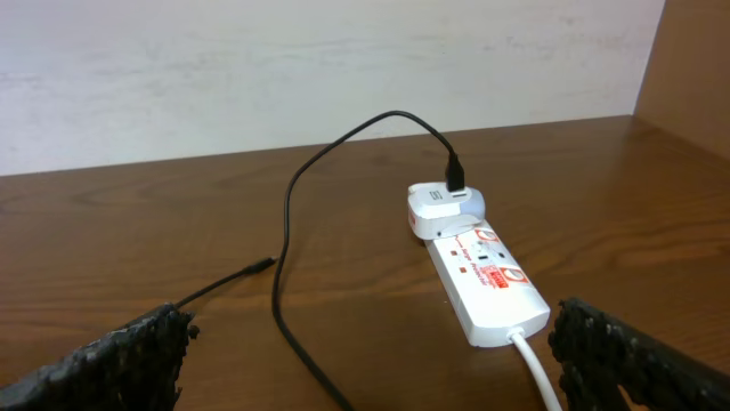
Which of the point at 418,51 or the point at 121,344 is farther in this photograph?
the point at 418,51

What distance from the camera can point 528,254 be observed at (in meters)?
0.356

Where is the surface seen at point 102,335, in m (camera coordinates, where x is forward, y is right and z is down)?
(0.303, -0.215, 0.109)

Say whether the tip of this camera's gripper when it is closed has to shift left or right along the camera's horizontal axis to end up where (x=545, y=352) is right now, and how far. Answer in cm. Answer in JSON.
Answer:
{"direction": "right", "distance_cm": 13.1}

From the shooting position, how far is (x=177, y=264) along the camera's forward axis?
373 mm

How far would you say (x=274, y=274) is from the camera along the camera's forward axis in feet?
1.150

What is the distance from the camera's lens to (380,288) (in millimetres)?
328

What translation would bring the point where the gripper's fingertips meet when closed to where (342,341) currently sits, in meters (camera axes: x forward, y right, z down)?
(0.188, -0.014, 0.071)

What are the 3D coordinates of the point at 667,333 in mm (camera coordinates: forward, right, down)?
(270, 226, 96)

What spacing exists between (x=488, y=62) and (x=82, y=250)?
1.953 feet

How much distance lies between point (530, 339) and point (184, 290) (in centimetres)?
29.8

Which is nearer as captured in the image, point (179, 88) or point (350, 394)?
point (350, 394)

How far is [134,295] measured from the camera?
0.340m

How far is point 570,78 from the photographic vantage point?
599 millimetres

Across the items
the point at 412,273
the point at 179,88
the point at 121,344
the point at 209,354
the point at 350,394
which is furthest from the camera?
the point at 179,88

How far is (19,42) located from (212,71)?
241 mm

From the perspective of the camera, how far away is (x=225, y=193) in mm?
485

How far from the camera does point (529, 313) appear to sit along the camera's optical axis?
0.263 metres

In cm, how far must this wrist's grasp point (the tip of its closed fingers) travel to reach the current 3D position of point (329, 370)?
19.0

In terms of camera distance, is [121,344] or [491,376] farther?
[491,376]

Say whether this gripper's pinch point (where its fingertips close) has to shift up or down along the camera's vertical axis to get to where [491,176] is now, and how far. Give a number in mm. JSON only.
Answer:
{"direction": "up", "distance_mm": 71}

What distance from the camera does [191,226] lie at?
42.7 cm

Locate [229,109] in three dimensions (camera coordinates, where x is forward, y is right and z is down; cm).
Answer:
(55.7, -19.9, -14.3)

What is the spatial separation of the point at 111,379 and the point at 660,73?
77.1 cm

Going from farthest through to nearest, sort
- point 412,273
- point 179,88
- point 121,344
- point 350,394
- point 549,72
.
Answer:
point 549,72 → point 179,88 → point 412,273 → point 350,394 → point 121,344

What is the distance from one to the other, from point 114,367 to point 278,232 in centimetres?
34.1

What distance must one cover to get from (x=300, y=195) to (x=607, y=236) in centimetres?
34.3
